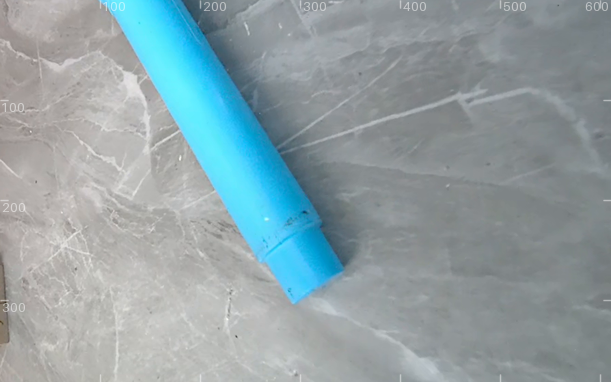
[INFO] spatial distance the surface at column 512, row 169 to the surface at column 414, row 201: 3.4 cm.
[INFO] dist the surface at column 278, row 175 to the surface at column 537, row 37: 10.4 cm.
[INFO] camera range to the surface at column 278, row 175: 19.7 cm.
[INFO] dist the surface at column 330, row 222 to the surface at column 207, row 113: 7.0 cm.
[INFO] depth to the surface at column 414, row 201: 20.6 cm.
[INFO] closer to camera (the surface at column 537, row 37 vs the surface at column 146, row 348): The surface at column 537, row 37.
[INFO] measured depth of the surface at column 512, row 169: 19.9 cm.
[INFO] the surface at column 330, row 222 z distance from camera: 21.4 cm.
